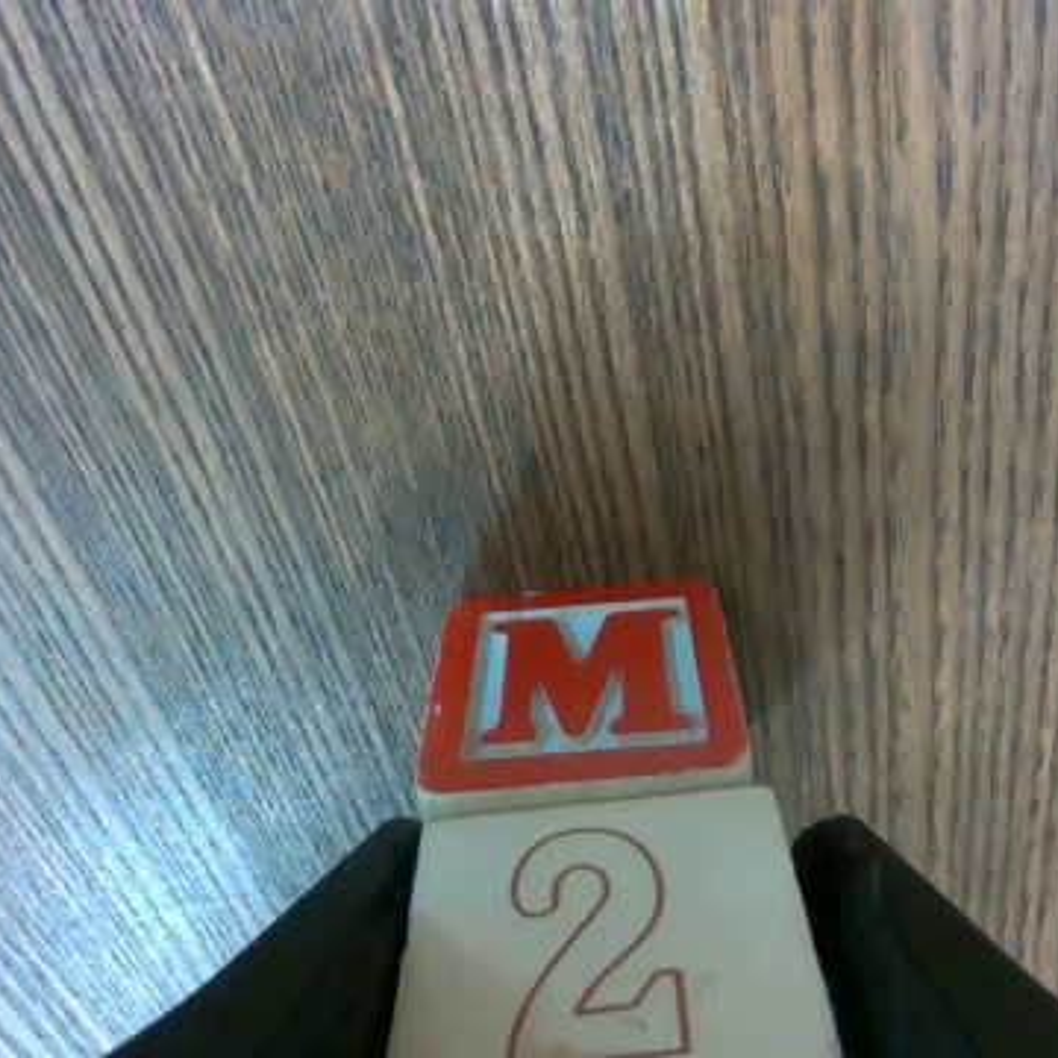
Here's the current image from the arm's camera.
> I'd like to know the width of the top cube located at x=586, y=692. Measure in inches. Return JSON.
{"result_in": 1.1}
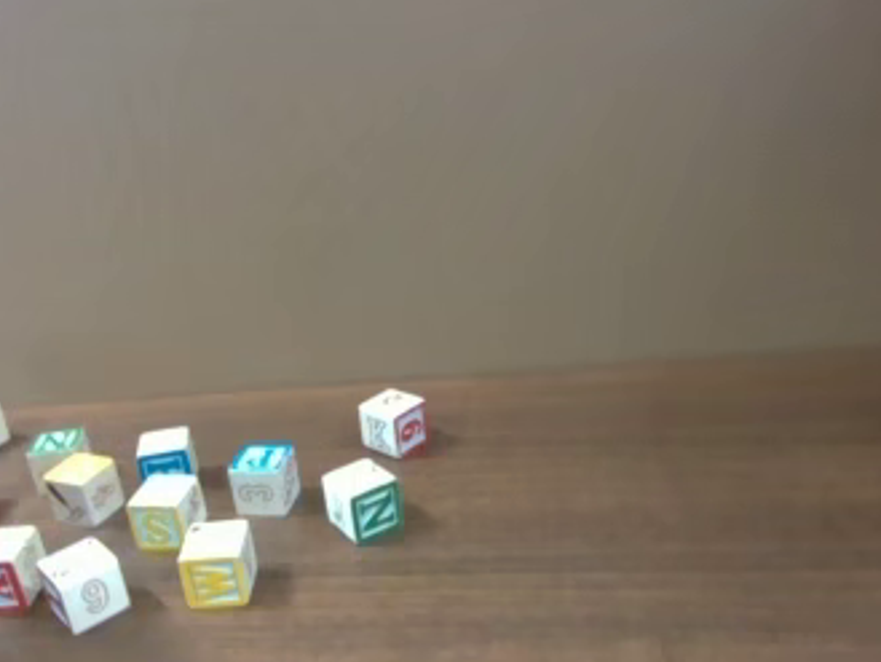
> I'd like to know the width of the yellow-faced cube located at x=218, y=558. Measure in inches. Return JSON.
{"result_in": 1.4}
